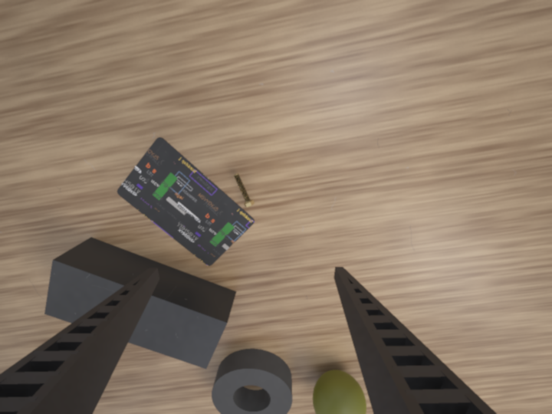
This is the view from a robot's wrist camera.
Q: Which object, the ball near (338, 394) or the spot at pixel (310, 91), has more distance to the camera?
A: the ball near (338, 394)
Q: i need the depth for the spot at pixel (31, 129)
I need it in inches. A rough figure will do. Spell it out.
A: seven inches
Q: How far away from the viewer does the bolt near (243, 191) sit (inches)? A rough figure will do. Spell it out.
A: seven inches
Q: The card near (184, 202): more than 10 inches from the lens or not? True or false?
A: false
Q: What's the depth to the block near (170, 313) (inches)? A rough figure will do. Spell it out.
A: seven inches
